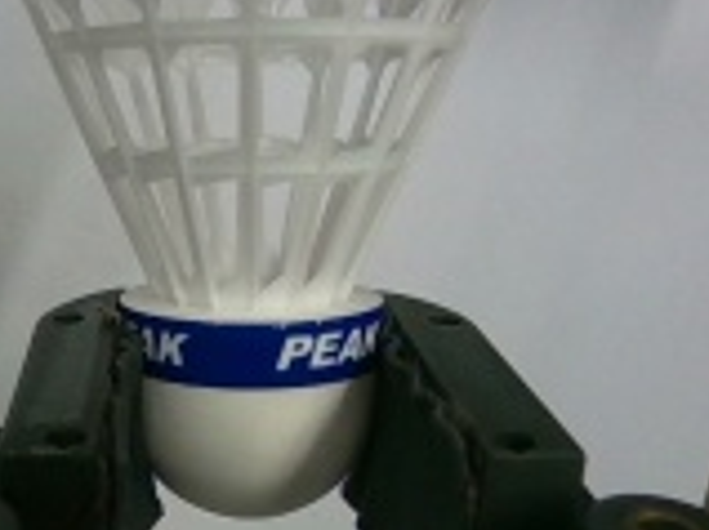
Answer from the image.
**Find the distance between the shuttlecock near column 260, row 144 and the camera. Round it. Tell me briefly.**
Looks like 3 inches.

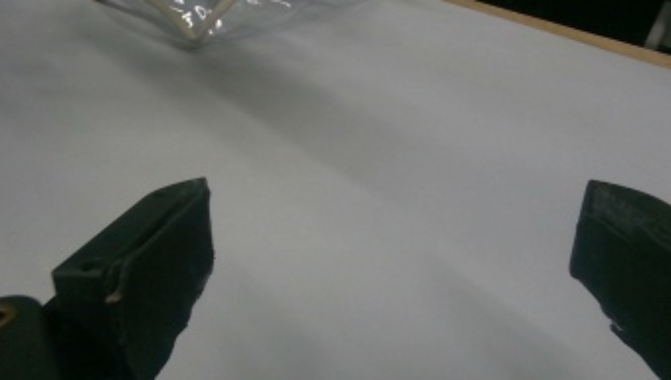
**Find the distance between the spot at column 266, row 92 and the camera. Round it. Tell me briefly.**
Looks like 12 inches.

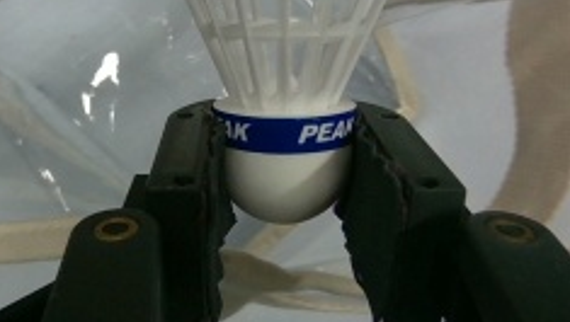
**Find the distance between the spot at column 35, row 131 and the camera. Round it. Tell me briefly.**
Looks like 12 inches.

